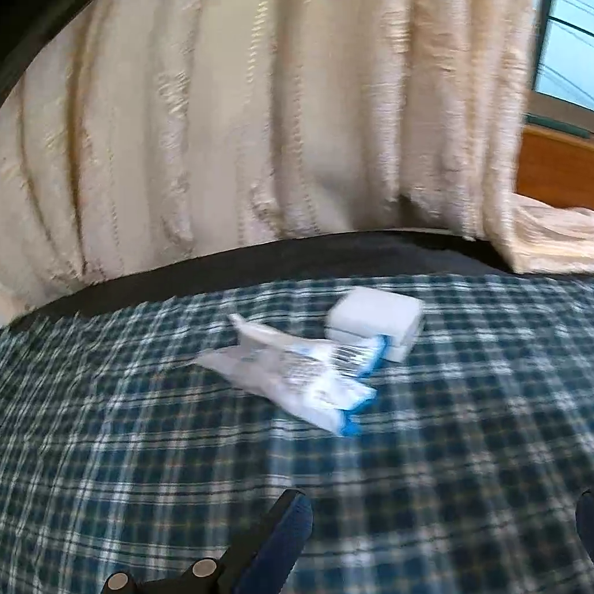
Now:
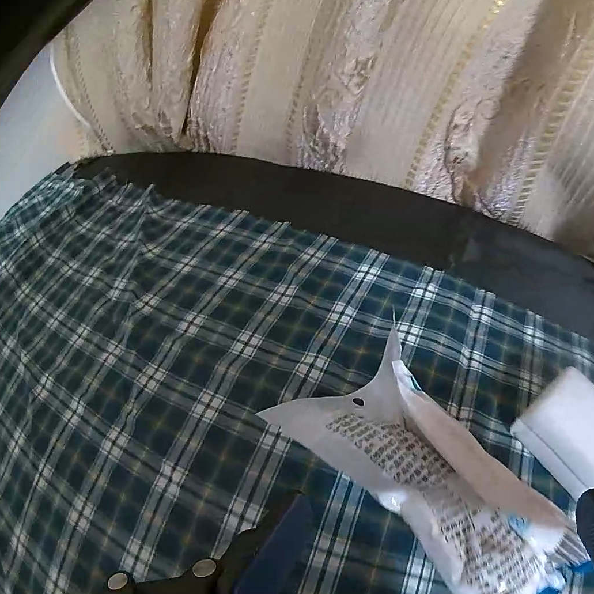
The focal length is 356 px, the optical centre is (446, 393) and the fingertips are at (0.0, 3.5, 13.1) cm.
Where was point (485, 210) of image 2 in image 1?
[296, 234]
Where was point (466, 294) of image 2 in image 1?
[290, 287]
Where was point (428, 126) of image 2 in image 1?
[237, 198]
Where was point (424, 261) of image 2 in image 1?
[260, 281]
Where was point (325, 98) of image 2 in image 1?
[168, 209]
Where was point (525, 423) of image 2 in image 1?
[329, 327]
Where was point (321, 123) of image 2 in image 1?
[172, 227]
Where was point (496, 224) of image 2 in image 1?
[309, 240]
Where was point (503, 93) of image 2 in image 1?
[272, 153]
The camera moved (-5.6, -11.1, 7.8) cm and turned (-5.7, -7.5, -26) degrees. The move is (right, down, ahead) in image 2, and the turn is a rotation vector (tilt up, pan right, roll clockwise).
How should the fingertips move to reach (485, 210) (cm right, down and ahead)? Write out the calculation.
Match in image 1: (296, 234)
Lens distortion: too large to triangulate
Depth ≈ 26.9 cm
Right of the camera ≈ 3.3 cm
Down from the camera ≈ -15.4 cm
Offset = (right, down, depth) - fingertips = (3.3, -15.4, 26.9) - (0.0, 3.5, 13.1) = (3.3, -18.9, 13.8) cm
Between the fingers? no
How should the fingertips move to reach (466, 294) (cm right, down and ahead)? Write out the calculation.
Match in image 1: (290, 287)
Lens distortion: too large to triangulate
Depth ≈ 22.5 cm
Right of the camera = (x - centre x) · depth / focal length = (466 - 446) · 22.5 / 356 = 1.3 cm
Down from the camera = (y - centre y) · depth / focal length = (294 - 393) · 22.5 / 356 = -6.3 cm
Offset = (right, down, depth) - fingertips = (1.3, -6.3, 22.5) - (0.0, 3.5, 13.1) = (1.3, -9.8, 9.4) cm
Between the fingers? no
